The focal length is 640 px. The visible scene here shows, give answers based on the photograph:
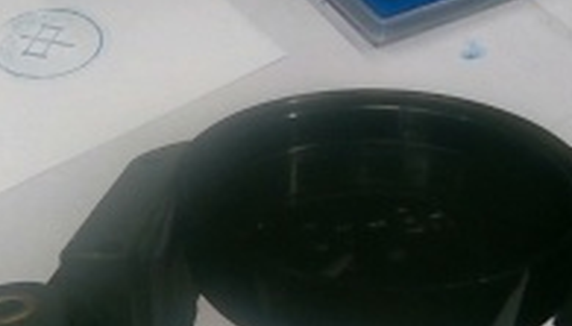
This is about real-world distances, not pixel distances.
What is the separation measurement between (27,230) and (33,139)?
36 mm

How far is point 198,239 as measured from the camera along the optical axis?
89 mm

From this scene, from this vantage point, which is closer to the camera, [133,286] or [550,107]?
[133,286]

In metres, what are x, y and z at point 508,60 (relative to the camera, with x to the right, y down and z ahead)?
(0.092, -0.042, 0.259)

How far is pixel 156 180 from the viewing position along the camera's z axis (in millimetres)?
93

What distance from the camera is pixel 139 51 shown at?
242 millimetres

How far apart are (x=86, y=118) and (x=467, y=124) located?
0.462 ft

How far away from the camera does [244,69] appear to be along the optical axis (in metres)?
0.241

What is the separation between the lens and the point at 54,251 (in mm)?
185

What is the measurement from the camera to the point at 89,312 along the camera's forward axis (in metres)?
0.072

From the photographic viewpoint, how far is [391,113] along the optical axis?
12.9 centimetres

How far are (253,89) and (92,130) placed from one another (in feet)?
0.191

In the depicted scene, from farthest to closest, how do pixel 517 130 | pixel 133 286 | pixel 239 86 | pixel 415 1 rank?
1. pixel 415 1
2. pixel 239 86
3. pixel 517 130
4. pixel 133 286

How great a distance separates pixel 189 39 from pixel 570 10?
17.4 centimetres

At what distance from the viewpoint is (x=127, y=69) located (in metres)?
0.236

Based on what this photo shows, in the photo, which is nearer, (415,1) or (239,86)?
(239,86)

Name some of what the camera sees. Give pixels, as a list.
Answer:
- round black cap (385, 218)

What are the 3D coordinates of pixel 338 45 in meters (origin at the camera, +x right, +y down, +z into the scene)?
(0.021, -0.047, 0.255)
